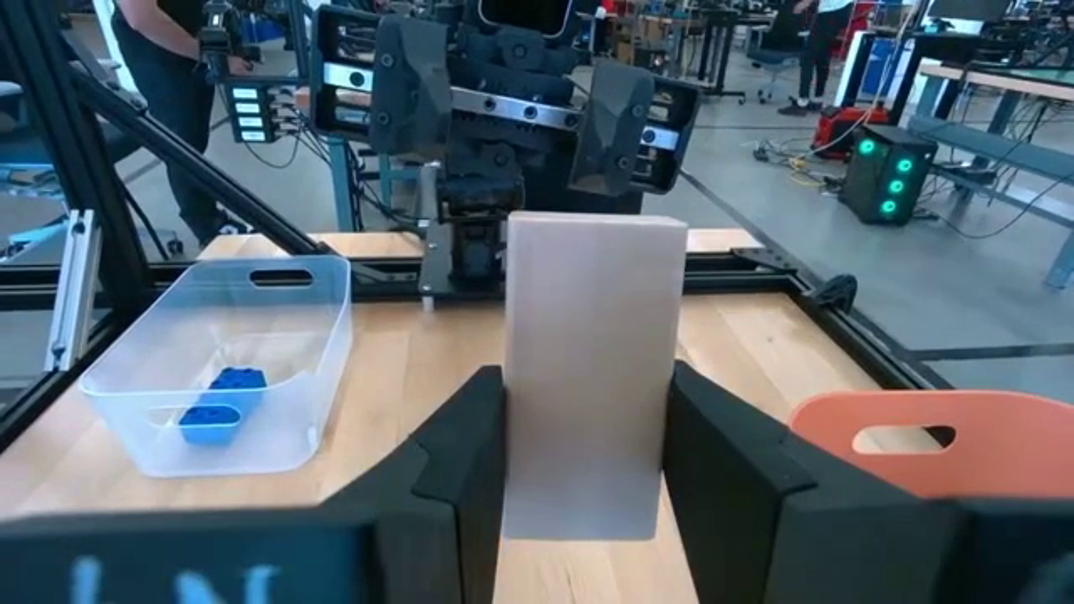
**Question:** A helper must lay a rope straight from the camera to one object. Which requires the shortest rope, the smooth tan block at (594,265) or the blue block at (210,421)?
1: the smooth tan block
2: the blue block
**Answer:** 1: the smooth tan block

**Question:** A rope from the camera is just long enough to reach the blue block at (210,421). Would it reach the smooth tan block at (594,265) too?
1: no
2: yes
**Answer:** 2: yes

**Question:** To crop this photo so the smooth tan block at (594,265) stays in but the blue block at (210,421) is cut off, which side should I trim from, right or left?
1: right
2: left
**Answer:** 2: left

